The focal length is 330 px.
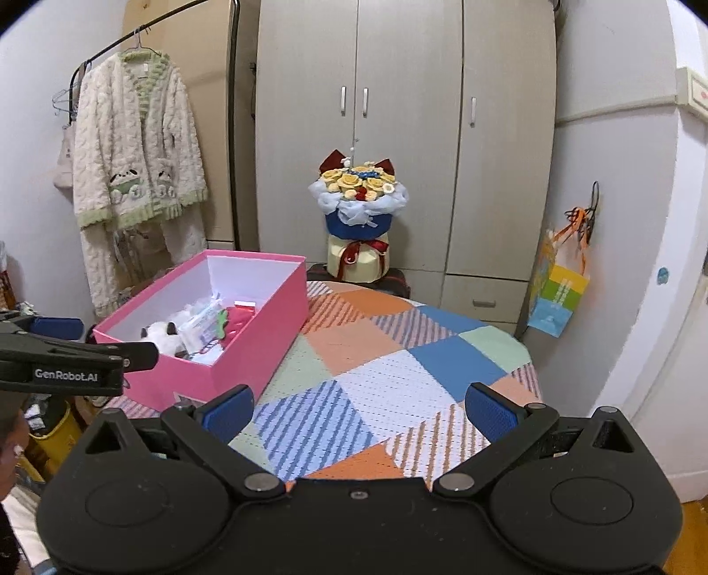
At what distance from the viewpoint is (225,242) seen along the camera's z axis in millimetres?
1356

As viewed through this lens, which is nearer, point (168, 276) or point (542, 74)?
point (168, 276)

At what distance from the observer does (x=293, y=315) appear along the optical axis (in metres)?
0.500

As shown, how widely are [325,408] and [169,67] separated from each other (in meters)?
1.312

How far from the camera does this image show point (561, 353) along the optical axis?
854 mm

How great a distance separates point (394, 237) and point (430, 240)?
13.1cm

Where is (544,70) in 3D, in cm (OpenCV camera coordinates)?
(64.7, -84.6, 77.3)

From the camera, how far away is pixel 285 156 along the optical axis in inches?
41.33

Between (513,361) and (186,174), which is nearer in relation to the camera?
(513,361)

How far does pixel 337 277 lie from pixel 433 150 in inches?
21.18

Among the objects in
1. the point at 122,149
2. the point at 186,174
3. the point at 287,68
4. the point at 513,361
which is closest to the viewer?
the point at 513,361

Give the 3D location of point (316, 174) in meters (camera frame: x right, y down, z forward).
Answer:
(-0.149, -0.484, 1.073)

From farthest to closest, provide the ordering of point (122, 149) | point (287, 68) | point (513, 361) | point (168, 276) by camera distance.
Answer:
point (287, 68) > point (122, 149) > point (513, 361) > point (168, 276)

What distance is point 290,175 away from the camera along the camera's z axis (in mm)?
1084

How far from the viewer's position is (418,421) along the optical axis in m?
0.390

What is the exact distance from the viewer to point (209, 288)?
1.941ft

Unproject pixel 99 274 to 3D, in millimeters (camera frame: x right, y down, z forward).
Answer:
(-902, -133, 882)

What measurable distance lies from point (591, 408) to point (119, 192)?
150.6 cm

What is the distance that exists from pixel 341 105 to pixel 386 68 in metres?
0.203

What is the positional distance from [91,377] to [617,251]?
889 millimetres

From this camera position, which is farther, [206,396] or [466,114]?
[466,114]

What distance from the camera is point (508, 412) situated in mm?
95

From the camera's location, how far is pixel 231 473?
0.187ft
